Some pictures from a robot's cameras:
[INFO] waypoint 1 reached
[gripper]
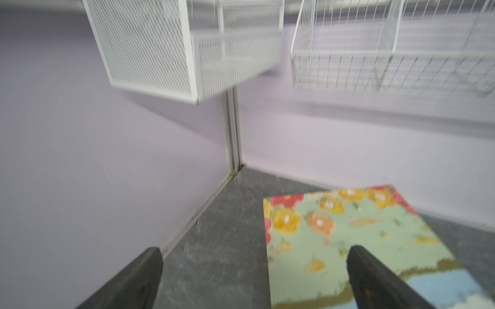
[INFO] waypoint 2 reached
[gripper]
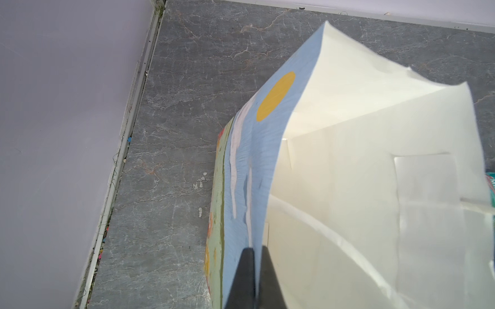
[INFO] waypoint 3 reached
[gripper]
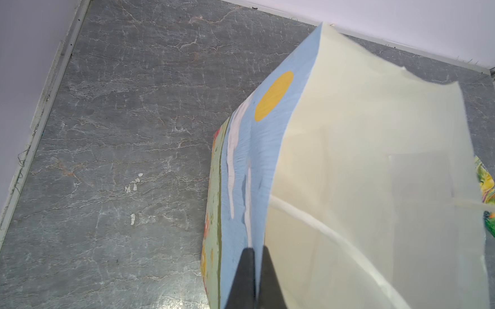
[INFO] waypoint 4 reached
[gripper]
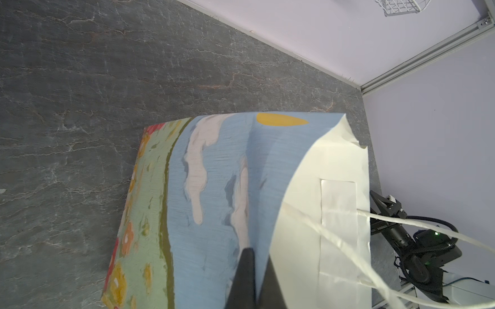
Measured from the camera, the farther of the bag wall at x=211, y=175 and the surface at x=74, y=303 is the surface at x=74, y=303.
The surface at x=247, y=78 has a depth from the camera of 48.1 centimeters.
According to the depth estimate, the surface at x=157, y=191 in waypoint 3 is 33.3 centimeters from the camera.
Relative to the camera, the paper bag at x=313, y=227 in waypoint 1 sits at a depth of 25.9 centimeters.
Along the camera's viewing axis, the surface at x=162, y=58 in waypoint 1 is 19.7 centimeters out.
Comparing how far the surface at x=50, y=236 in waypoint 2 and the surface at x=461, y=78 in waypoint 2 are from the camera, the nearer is the surface at x=50, y=236 in waypoint 2.
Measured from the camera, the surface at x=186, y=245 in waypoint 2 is 35.3 centimeters away.
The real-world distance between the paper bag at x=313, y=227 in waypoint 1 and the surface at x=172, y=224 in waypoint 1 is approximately 31.3 centimeters.
